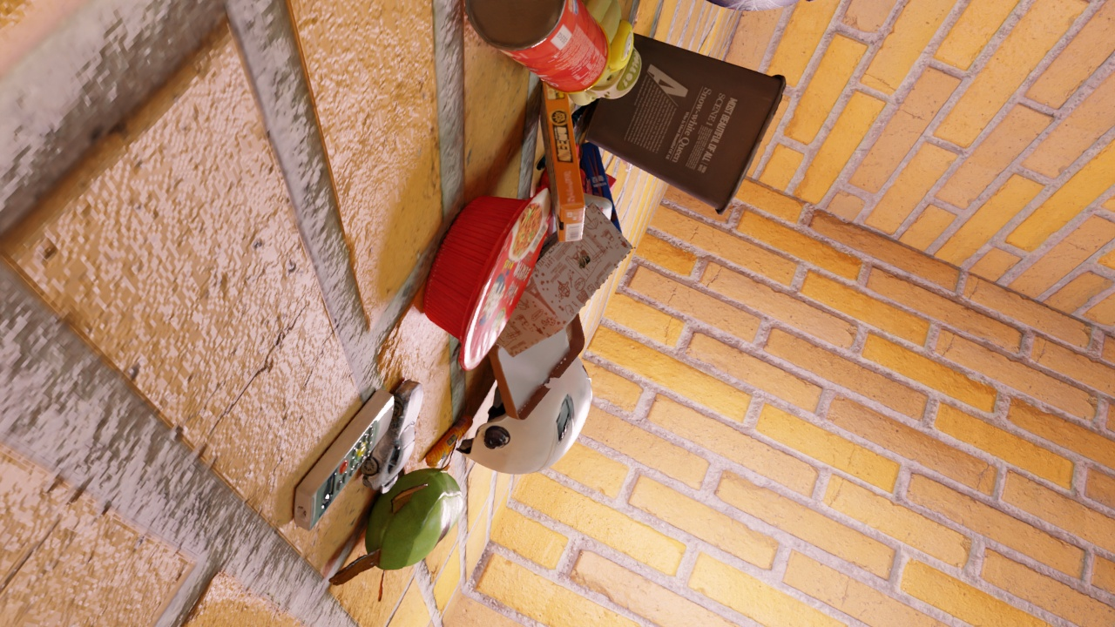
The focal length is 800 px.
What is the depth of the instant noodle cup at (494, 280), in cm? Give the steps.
Endpoints: (549, 191), (461, 367)
Physical span ≈ 19.3 cm
Span in pixels = √((549 - 461)² + (367 - 191)²) = 197 px
Depth = focal length × physical span / span in pixels = 800 × 19.3 / 197 = 78.4 cm
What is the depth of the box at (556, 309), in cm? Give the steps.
Endpoints: (605, 216), (505, 412)
Physical span ≈ 28.2 cm
Span in pixels = √((605 - 505)² + (412 - 216)²) = 220 px
Depth = focal length × physical span / span in pixels = 800 × 28.2 / 220 = 102.5 cm
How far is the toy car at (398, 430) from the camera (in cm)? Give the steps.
Endpoints: (419, 382), (373, 490)
Physical span ≈ 12.0 cm
Span in pixels = √((419 - 373)² + (490 - 382)²) = 117 px
Depth = focal length × physical span / span in pixels = 800 × 12.0 / 117 = 82.1 cm
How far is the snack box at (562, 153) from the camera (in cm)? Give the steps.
Endpoints: (554, 87), (572, 242)
Physical span ≈ 15.7 cm
Span in pixels = √((572 - 554)² + (242 - 87)²) = 156 px
Depth = focal length × physical span / span in pixels = 800 × 15.7 / 156 = 80.5 cm
